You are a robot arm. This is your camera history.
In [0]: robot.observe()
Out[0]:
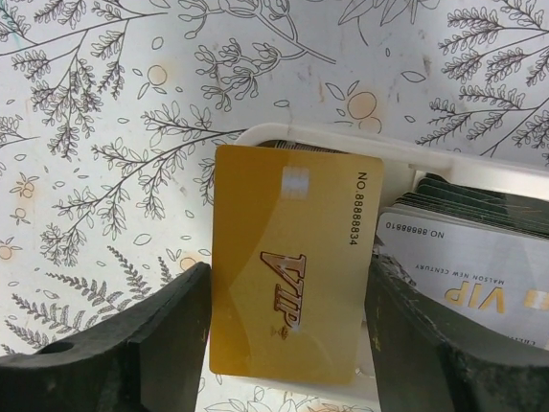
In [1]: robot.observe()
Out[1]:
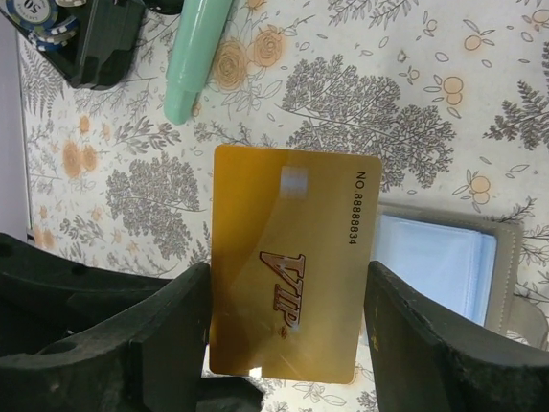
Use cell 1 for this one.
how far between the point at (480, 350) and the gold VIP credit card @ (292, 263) ~7.3 cm.
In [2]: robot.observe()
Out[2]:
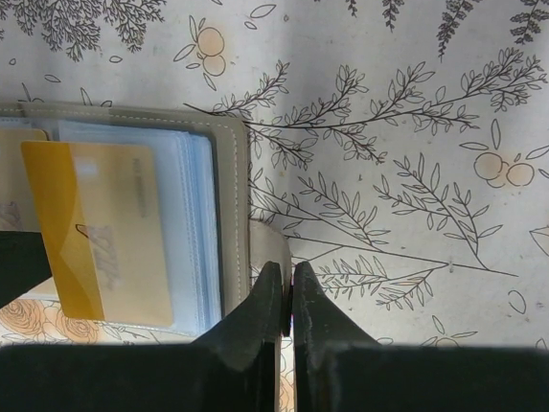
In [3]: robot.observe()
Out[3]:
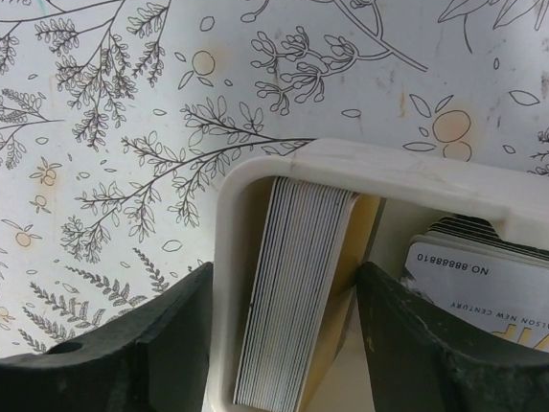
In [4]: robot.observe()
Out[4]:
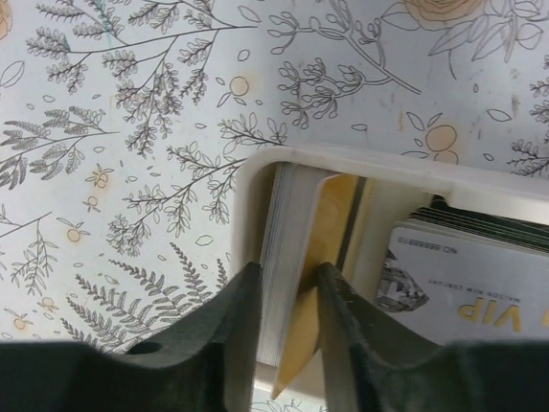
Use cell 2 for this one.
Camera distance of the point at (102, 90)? ~17.0 cm.
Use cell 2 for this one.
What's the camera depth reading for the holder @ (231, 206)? ~16.6 cm.
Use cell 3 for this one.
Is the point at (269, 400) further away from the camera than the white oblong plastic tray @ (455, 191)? Yes.
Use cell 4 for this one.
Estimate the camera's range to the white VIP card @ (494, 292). ~14.8 cm.
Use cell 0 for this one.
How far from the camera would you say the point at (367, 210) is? ~13.1 cm.
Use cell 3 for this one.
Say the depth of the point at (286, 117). ~15.8 cm.
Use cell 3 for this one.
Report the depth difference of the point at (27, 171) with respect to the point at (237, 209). ~8.7 cm.
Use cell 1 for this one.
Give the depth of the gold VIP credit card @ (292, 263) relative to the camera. ~13.5 cm.
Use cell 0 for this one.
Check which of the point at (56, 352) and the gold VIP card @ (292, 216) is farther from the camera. The gold VIP card @ (292, 216).
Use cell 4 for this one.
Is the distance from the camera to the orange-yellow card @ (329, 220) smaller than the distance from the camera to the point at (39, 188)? Yes.
